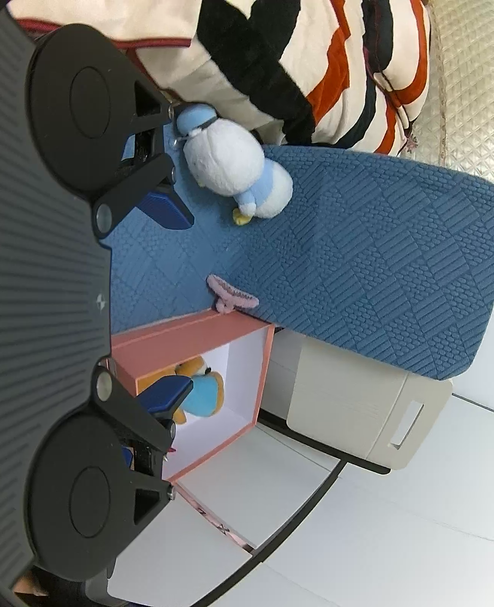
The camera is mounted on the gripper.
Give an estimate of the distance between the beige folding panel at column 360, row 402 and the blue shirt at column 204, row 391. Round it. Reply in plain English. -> Straight line: 34 cm.
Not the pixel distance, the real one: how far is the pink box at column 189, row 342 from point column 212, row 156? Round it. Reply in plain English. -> Straight line: 31 cm.
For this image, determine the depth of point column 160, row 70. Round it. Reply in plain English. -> Roughly 23 cm.
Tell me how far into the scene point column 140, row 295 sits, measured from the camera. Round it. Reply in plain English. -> Looks like 46 cm.
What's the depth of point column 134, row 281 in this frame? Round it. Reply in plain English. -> Roughly 45 cm from the viewpoint.
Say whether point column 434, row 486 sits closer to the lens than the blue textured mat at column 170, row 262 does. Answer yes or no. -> no
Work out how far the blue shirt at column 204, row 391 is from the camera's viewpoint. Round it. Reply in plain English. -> Around 51 cm.
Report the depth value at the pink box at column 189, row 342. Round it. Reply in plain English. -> About 48 cm from the camera.
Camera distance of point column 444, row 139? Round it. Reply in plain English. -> 75 cm from the camera.
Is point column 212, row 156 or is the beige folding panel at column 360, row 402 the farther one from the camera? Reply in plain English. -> The beige folding panel at column 360, row 402 sits farther back.
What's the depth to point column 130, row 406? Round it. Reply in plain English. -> Estimated at 7 cm.
